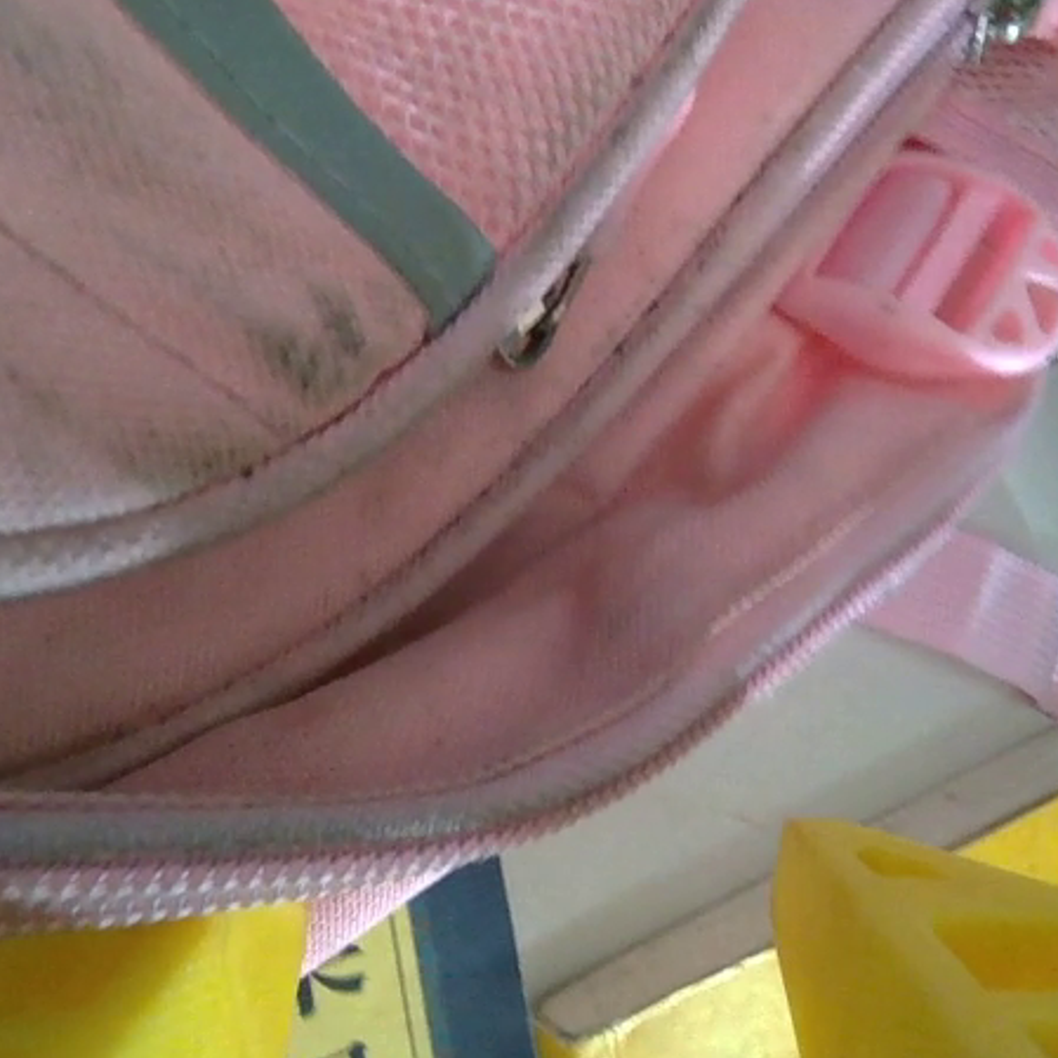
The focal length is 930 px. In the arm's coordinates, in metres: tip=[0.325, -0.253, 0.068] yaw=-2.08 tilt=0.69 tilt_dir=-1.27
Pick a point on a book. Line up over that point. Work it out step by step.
Book: at (415, 1009)
Where the gripper would land: (371, 771)
Offset right in the picture ≈ 0.003 m
Offset up in the picture ≈ -0.032 m
Picture right, in the arm's axes = (cos(yaw), sin(yaw)) = (cos(-2.08), sin(-2.08)) = (-0.487, -0.873)
Picture up, in the arm's axes = (-sin(yaw), cos(yaw)) = (0.873, -0.487)
Move = offset right * picture right + offset up * picture up = 0.003 * (-0.487, -0.873) + (-0.032) * (0.873, -0.487) = (-0.029, 0.013) m
Target = tip + move = (0.325, -0.253) + (-0.029, 0.013) = (0.296, -0.240) m
Distance to move = sqrt((-0.029)^2 + 0.013^2) = 0.032 m
Already lined up (within 0.02 m)? 0.032 >= 0.02, so no
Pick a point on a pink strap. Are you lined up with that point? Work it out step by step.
Pink strap: at (981, 606)
Where the gripper would land: (371, 771)
Offset right in the picture ≈ 0.137 m
Offset up in the picture ≈ 0.018 m
Picture right, in the arm's axes = (cos(yaw), sin(yaw)) = (cos(-2.08), sin(-2.08)) = (-0.487, -0.873)
Picture up, in the arm's axes = (-sin(yaw), cos(yaw)) = (0.873, -0.487)
Move = offset right * picture right + offset up * picture up = 0.137 * (-0.487, -0.873) + 0.018 * (0.873, -0.487) = (-0.051, -0.128) m
Target = tip + move = (0.325, -0.253) + (-0.051, -0.128) = (0.274, -0.381) m
Distance to move = sqrt((-0.051)^2 + (-0.128)^2) = 0.138 m
Lined up (within 0.02 m)? 0.138 >= 0.02, so no
